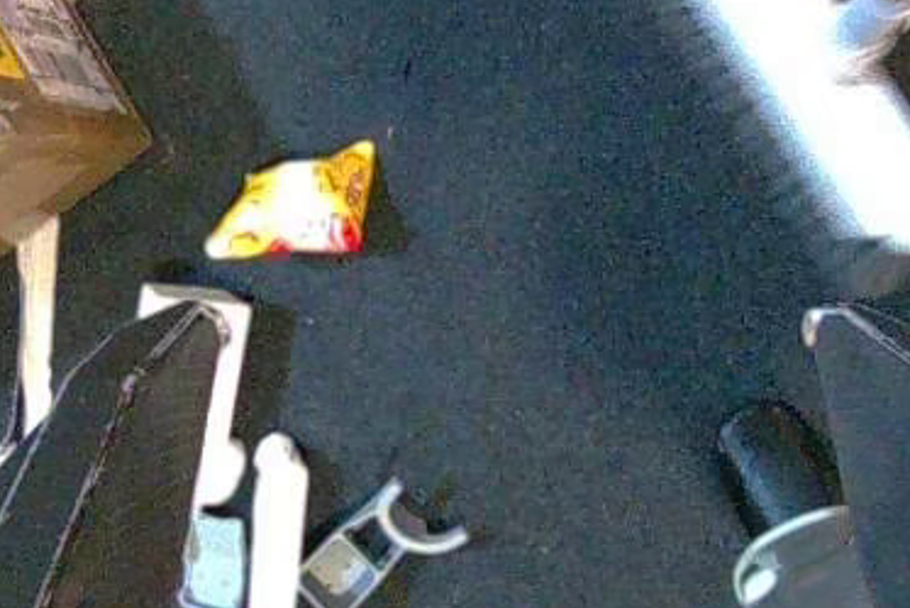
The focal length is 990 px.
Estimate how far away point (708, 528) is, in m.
0.656
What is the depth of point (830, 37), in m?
0.462
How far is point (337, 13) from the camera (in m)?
0.706
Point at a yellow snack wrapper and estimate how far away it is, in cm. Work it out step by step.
Location: (303, 206)
Endpoints: (288, 163), (292, 253)
Size in pixels = √((292 - 288)² + (253 - 163)²) = 90 px
Real size ≈ 6.2 cm
Depth = focal length · real size / size in pixels = 990 · 6.2 / 90 = 68.2 cm
